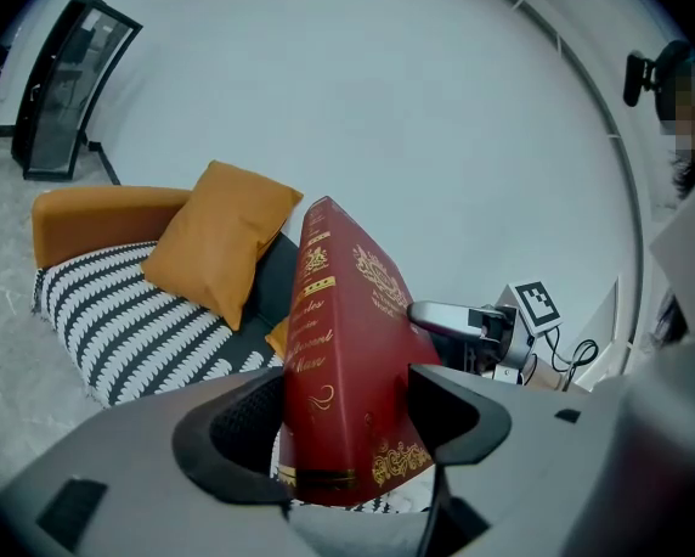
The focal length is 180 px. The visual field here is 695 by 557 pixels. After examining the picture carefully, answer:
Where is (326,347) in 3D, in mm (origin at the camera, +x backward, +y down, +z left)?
(-99, 39, 12)

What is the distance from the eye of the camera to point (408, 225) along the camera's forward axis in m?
0.684

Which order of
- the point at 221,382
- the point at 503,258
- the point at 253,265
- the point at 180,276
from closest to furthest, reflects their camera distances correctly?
the point at 221,382 → the point at 180,276 → the point at 253,265 → the point at 503,258

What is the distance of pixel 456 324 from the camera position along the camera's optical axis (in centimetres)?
16.5

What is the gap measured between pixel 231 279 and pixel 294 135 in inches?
23.18

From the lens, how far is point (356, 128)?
22.85 inches

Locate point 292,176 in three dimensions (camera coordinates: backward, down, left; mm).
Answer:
(-645, -397, 216)

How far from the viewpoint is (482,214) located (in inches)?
25.57

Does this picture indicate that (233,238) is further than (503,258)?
No

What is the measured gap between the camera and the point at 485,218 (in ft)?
2.142

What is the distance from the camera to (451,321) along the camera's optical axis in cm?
16.8

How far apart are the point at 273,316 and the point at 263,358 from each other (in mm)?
186

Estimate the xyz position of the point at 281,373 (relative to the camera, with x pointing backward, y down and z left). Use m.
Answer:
(-0.099, 0.057, 0.040)

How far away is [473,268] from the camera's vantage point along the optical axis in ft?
2.366

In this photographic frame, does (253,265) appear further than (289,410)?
Yes

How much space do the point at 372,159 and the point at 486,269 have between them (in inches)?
26.89

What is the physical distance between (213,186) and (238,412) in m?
0.681

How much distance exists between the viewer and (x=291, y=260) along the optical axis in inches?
27.05

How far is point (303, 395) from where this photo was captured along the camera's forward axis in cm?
9.0

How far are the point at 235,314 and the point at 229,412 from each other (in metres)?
0.504

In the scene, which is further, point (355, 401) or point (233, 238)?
point (233, 238)

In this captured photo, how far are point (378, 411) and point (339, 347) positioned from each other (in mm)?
43

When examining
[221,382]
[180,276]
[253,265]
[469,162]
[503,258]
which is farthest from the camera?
[503,258]
